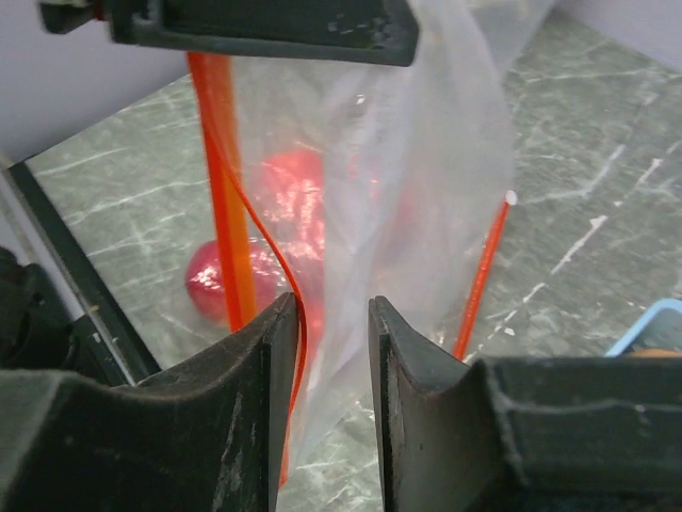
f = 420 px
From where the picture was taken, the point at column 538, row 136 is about 494 millimetres away.
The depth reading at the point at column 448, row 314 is 385 millimetres.
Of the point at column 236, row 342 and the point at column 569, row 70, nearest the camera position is the point at column 236, row 342.
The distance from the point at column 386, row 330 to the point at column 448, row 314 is 293 millimetres.
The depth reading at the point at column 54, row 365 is 342 millimetres.
